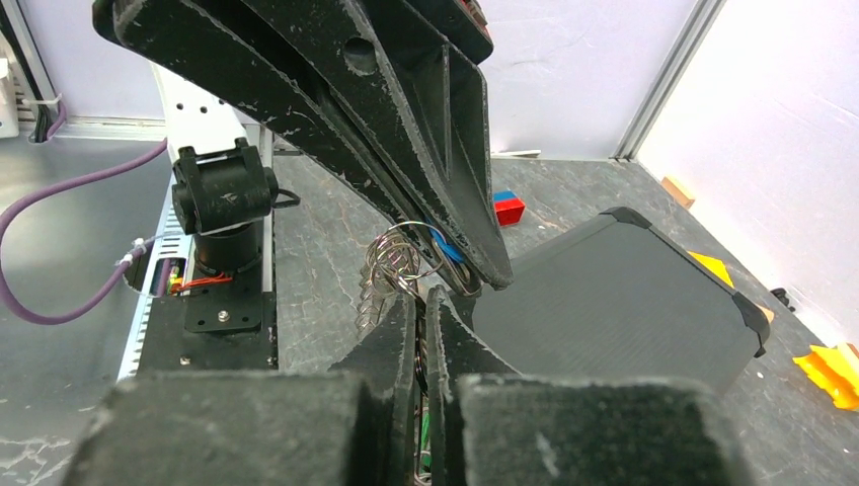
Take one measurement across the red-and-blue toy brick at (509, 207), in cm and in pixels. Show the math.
Actual span ≈ 4.9 cm
Opposite edges: (505, 191), (514, 223)
Apparent span = √((514 − 505)² + (223 − 191)²) = 33 px
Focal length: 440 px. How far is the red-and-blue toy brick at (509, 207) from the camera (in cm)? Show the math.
Distance from the camera = focal length × actual span ÷ apparent span = 440 × 4.9 ÷ 33 = 65.3 cm
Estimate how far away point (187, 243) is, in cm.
50.2
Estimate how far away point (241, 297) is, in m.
0.452
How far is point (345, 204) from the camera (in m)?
0.613
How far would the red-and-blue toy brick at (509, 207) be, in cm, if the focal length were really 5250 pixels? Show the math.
Distance from the camera = focal length × actual span ÷ apparent span = 5250 × 4.9 ÷ 33 = 779.5 cm
